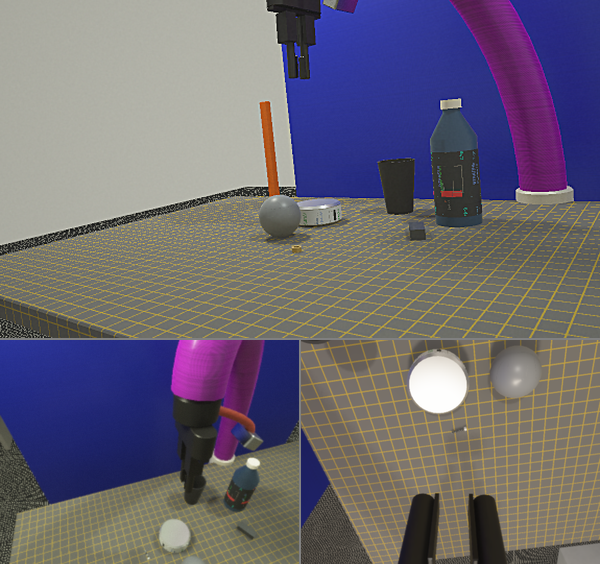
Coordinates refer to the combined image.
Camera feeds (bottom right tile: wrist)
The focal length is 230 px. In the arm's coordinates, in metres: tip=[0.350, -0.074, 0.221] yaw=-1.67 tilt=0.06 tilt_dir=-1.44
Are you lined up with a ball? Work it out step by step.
Ball: at (515, 371)
Going straight down, the gripper lands at: (446, 385)
Offset right in the picture ≈ 0.083 m
Offset up in the picture ≈ 0.025 m
Picture right, in the arm's axes = (cos(yaw), sin(yaw)) = (cos(-1.67), sin(-1.67)) = (-0.099, -0.995)
Picture up, in the arm's axes = (-sin(yaw), cos(yaw)) = (0.995, -0.099)
Move = offset right × picture right + offset up × picture up = 0.083 × (-0.099, -0.995) + 0.025 × (0.995, -0.099) = (0.017, -0.085) m
Target = tip + move = (0.350, -0.074) + (0.017, -0.085) = (0.367, -0.159) m
Length of the move = √(0.017² + (-0.085)²) = 0.087 m
Lined up (within 0.02 m)? 0.087 ≥ 0.02, so no
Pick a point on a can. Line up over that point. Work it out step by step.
Can: at (438, 382)
Going straight down, the gripper lands at: (446, 385)
Offset right in the picture ≈ -0.011 m
Offset up in the picture ≈ 0.006 m
Picture right, in the arm's axes = (cos(yaw), sin(yaw)) = (cos(-1.67), sin(-1.67)) = (-0.099, -0.995)
Picture up, in the arm's axes = (-sin(yaw), cos(yaw)) = (0.995, -0.099)
Move = offset right × picture right + offset up × picture up = -0.011 × (-0.099, -0.995) + 0.006 × (0.995, -0.099) = (0.007, 0.010) m
Target = tip + move = (0.350, -0.074) + (0.007, 0.010) = (0.357, -0.064) m
Length of the move = √(0.007² + 0.010²) = 0.012 m
Lined up before moving (within 0.02 m)? 0.012 < 0.02, so yes
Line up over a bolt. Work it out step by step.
Bolt: at (459, 430)
Going straight down, the gripper lands at: (446, 385)
Offset right in the picture ≈ 0.021 m
Offset up in the picture ≈ -0.083 m
Picture right, in the arm's axes = (cos(yaw), sin(yaw)) = (cos(-1.67), sin(-1.67)) = (-0.099, -0.995)
Picture up, in the arm's axes = (-sin(yaw), cos(yaw)) = (0.995, -0.099)
Move = offset right × picture right + offset up × picture up = 0.021 × (-0.099, -0.995) + (-0.083) × (0.995, -0.099) = (-0.085, -0.013) m
Target = tip + move = (0.350, -0.074) + (-0.085, -0.013) = (0.265, -0.087) m
Length of the move = √((-0.085)² + (-0.013)²) = 0.086 m
Lined up before moving (within 0.02 m)? 0.086 ≥ 0.02, so no
